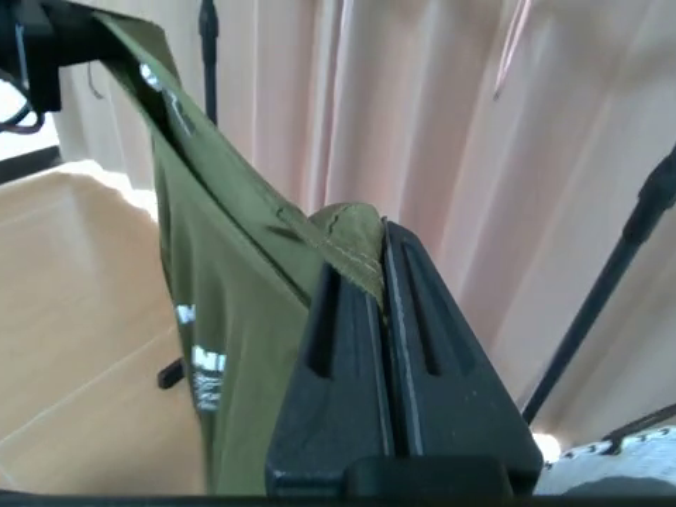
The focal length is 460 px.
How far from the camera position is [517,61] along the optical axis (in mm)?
725

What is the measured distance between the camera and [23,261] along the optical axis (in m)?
1.368

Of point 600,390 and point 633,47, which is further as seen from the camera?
point 600,390

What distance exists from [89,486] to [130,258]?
659 mm

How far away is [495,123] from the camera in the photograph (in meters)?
0.797

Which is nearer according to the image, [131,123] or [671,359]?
[671,359]

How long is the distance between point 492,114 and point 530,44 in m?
0.126

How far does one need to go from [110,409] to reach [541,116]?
3.584ft

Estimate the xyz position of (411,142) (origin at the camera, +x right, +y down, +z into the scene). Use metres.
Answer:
(0.144, -0.215, 0.889)

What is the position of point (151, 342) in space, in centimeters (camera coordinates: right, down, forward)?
(-48.7, 23.4, 119.2)

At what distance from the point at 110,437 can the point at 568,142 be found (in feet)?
3.610

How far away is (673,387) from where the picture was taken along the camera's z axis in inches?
29.19

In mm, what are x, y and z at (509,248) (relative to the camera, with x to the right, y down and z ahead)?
(342, -10, 912)

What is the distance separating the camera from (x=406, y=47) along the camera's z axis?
0.799 m

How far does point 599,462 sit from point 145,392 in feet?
3.122

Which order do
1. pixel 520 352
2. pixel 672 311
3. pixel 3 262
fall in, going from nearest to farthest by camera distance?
pixel 672 311
pixel 520 352
pixel 3 262

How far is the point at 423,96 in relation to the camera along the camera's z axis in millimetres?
828

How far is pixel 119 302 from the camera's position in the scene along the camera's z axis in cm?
127.6

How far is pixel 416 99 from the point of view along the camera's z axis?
84.1 cm

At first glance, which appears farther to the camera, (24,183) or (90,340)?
(24,183)

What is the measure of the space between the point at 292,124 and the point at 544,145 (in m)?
0.512

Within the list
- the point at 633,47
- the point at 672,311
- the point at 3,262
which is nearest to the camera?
the point at 633,47

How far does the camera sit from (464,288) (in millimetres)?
1029
